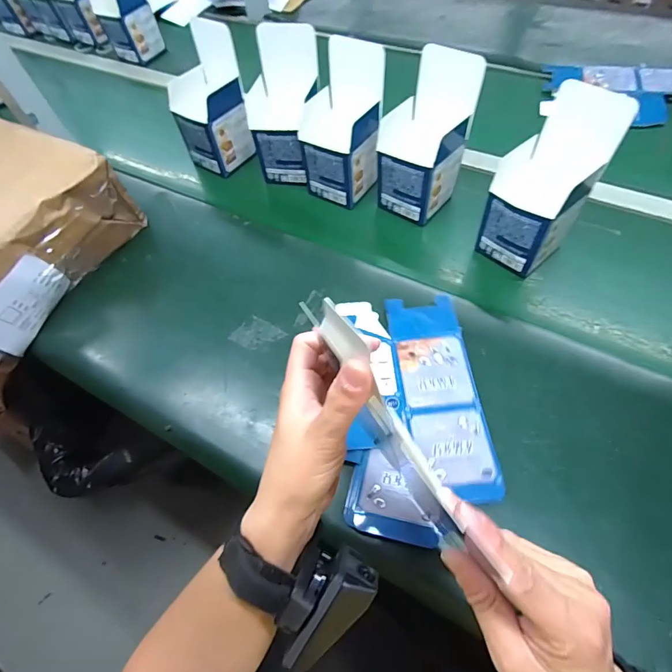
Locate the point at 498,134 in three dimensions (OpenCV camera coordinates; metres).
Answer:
(0.264, -0.327, 0.653)

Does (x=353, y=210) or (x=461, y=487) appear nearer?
(x=461, y=487)

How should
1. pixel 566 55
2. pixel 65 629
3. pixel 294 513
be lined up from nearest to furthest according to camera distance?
1. pixel 294 513
2. pixel 566 55
3. pixel 65 629

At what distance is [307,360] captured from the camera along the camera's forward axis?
0.26 m

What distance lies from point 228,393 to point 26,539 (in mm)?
1057

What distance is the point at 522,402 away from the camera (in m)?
0.43

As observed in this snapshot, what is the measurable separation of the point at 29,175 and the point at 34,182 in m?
0.01

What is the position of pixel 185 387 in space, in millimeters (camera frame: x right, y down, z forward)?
(-176, 61, 472)

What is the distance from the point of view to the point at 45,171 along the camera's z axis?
0.50 meters

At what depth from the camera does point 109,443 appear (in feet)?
2.16

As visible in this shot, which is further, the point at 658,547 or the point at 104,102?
the point at 104,102

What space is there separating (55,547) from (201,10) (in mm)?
1410

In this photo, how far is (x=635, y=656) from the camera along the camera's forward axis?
12.36 inches

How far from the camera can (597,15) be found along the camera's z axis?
77.9 centimetres

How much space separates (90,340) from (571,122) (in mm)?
619

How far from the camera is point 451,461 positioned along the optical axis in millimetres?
390

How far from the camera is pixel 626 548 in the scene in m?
0.35

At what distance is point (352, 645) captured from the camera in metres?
0.45

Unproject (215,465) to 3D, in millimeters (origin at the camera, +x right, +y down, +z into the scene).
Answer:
(-128, 138, 427)

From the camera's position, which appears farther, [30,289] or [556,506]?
[30,289]

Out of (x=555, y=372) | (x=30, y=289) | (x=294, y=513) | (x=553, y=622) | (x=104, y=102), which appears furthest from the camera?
(x=104, y=102)

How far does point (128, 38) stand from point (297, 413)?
94.2 cm

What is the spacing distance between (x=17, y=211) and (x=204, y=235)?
21.3 cm
